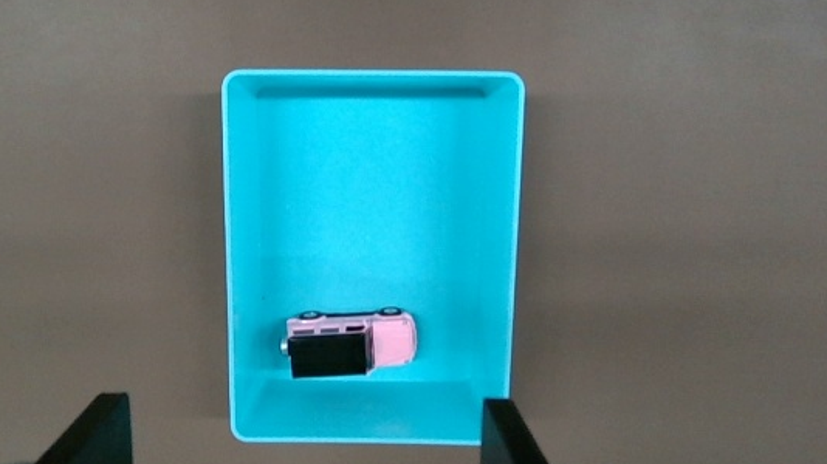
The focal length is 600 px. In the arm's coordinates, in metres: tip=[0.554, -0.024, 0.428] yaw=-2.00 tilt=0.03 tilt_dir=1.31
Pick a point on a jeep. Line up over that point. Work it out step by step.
Jeep: at (350, 344)
Spot straight below the gripper: (348, 200)
Offset right in the image: about 0.001 m
Offset up in the image: about -0.130 m
Image right, in the arm's axes = (cos(yaw), sin(yaw)) = (cos(-2.00), sin(-2.00)) = (-0.416, -0.909)
Image up, in the arm's axes = (-sin(yaw), cos(yaw)) = (0.909, -0.416)
Move = offset right * image right + offset up * image up = 0.001 * (-0.416, -0.909) + (-0.130) * (0.909, -0.416) = (-0.119, 0.053) m
Goal = tip + move = (0.554, -0.024) + (-0.119, 0.053) = (0.435, 0.029) m
Length of the move = sqrt((-0.119)^2 + 0.053^2) = 0.130 m
Lined up to begin with (within 0.02 m)? 0.130 >= 0.02, so no
